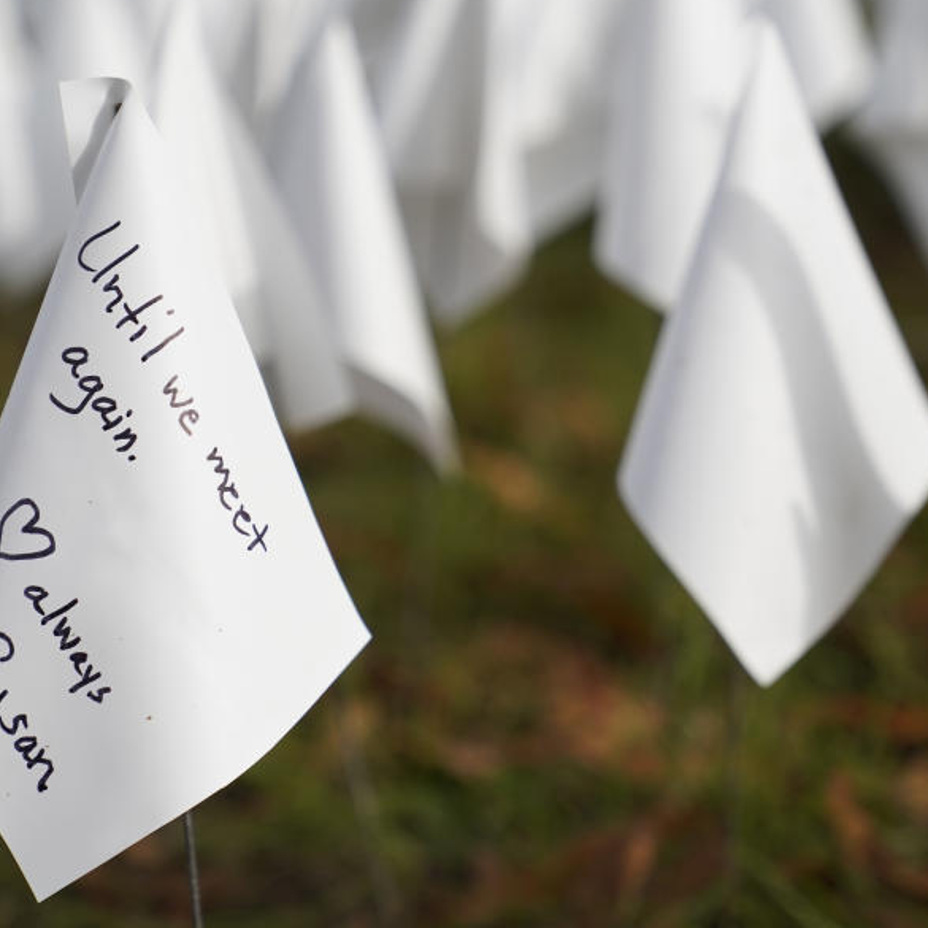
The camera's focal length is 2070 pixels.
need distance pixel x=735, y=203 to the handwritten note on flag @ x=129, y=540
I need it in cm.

Around 14.9 cm, point to point.

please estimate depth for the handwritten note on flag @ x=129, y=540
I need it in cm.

Depth: 37.2 cm.

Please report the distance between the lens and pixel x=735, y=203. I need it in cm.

43.5 cm or so.

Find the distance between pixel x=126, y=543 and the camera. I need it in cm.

I'd estimate 37.1 cm.

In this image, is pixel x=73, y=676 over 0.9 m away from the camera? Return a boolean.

false

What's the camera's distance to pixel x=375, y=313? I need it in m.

I'd say 0.519 m.

